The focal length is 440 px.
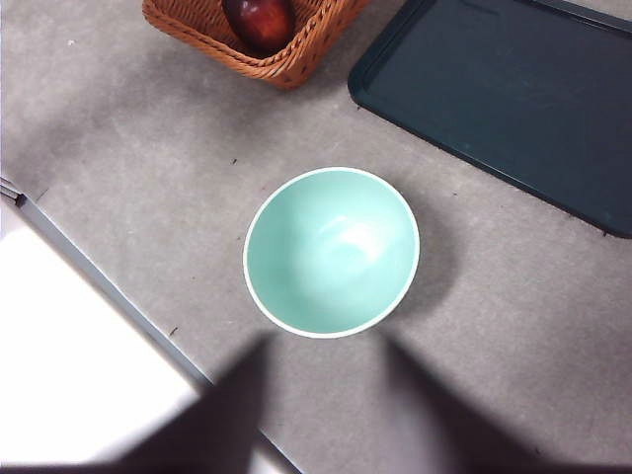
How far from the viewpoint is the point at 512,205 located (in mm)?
329

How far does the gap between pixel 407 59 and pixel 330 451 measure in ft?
1.061

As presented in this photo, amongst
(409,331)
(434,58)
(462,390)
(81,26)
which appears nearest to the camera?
(462,390)

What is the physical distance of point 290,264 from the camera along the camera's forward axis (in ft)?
1.110

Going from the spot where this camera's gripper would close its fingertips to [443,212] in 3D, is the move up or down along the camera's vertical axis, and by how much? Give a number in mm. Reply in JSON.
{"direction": "up", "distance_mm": 47}

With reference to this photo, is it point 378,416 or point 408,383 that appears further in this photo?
point 378,416

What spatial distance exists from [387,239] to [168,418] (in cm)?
21.2

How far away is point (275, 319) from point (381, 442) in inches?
4.29

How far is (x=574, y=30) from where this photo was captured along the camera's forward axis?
1.187ft

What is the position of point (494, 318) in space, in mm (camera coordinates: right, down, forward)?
(116, 57, 306)

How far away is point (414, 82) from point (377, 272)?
0.567ft

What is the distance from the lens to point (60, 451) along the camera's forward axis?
0.348 m

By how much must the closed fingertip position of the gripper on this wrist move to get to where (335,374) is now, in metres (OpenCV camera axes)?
(0.007, 0.070, 0.197)

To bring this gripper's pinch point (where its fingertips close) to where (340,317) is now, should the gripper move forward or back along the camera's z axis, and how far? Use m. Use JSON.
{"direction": "forward", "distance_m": 0.178}

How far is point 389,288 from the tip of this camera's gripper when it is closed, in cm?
18.1

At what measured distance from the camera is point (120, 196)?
427 millimetres

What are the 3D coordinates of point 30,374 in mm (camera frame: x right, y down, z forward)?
(-250, 119, 380)

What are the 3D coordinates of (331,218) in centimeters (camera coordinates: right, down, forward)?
(0.6, -1.3, 34.6)

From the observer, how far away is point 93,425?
1.148 feet

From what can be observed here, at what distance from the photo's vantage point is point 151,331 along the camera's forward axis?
36.8 cm

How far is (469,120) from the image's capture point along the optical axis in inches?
14.08

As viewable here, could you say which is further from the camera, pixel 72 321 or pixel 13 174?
pixel 13 174

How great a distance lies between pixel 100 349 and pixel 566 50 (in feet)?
1.480

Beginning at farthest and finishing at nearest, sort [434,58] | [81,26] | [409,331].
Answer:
1. [81,26]
2. [434,58]
3. [409,331]

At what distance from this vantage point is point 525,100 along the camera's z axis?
1.153 ft
